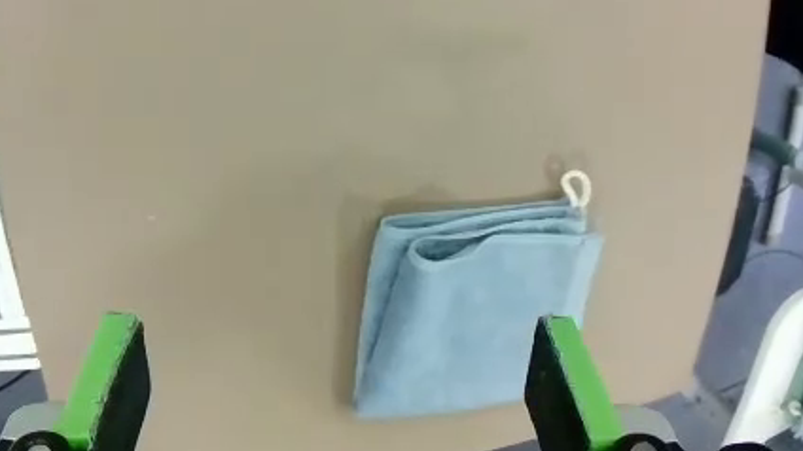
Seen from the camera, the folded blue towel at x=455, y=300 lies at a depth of 0.478 metres.
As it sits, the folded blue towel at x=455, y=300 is 0.036 metres tall.
